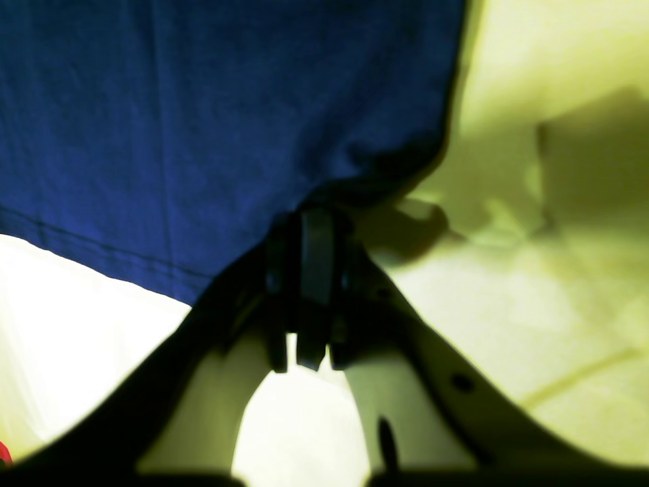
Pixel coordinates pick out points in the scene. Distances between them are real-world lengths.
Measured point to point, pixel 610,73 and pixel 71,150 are 9 in apart.
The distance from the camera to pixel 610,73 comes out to 4 in.
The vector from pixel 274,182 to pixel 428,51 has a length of 3 in.
